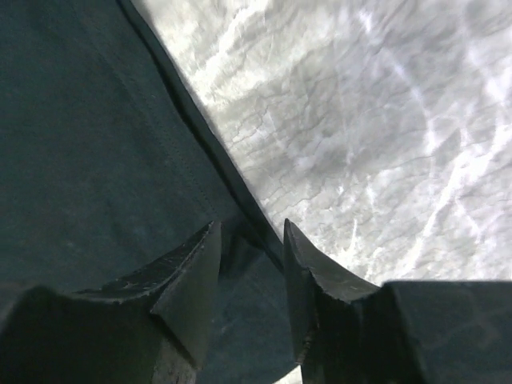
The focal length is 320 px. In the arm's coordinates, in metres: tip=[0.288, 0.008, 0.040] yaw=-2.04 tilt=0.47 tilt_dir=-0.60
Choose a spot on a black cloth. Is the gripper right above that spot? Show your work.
Black cloth: pixel (116, 170)
Going straight down, the gripper lands at: (250, 201)
Error right in the image ≈ -0.069 m
Error up in the image ≈ 0.021 m
Image right, in the arm's axes = (cos(yaw), sin(yaw)) = (cos(-2.04), sin(-2.04)) = (-0.452, -0.892)
Image up, in the arm's axes = (-sin(yaw), cos(yaw)) = (0.892, -0.452)
Move = error right × image right + error up × image up = -0.069 × (-0.452, -0.892) + 0.021 × (0.892, -0.452) = (0.050, 0.052) m
New position = tip + move = (0.288, 0.008) + (0.050, 0.052) = (0.338, 0.060) m
Length of the move = √(0.050² + 0.052²) = 0.072 m
Lined up (within 0.02 m)? 0.072 ≥ 0.02, so no
